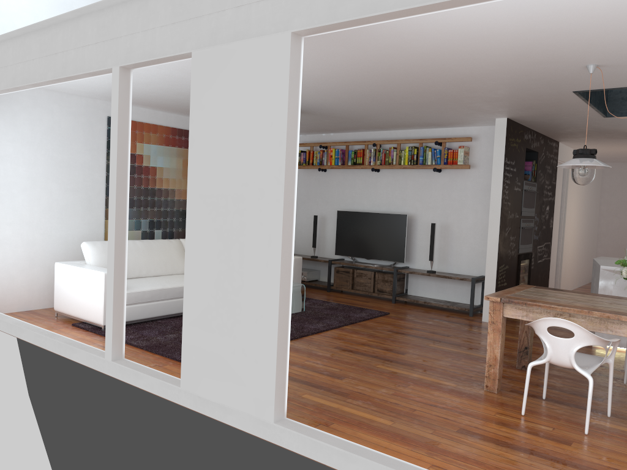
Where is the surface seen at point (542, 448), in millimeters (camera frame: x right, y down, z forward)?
(1344, 1254, 3191)

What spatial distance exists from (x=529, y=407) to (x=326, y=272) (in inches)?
208

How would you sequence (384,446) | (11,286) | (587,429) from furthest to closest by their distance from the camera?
(11,286), (587,429), (384,446)

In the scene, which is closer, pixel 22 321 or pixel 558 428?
pixel 558 428

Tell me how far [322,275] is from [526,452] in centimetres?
596

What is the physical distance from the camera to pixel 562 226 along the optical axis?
9224mm

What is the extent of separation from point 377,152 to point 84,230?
4.20 metres

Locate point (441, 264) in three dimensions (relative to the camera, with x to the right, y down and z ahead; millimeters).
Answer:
(1804, 420, 7675)

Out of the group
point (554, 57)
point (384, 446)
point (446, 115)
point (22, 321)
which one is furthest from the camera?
point (446, 115)

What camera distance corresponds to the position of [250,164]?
119 inches

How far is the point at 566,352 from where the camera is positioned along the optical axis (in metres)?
3.52

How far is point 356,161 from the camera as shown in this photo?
8.31 metres

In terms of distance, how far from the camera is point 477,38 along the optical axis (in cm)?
357

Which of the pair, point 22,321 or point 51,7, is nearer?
point 22,321

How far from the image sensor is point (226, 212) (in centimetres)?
315

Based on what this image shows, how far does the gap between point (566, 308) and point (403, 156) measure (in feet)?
14.5

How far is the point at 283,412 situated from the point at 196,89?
1966 mm

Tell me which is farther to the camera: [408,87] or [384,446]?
[408,87]

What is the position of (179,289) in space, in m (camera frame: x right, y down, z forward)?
(-1.48, 0.61, 6.02)

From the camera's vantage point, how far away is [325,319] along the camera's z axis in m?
6.32

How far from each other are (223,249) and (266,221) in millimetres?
373

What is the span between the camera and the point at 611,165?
1129 cm

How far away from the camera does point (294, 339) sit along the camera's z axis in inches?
213
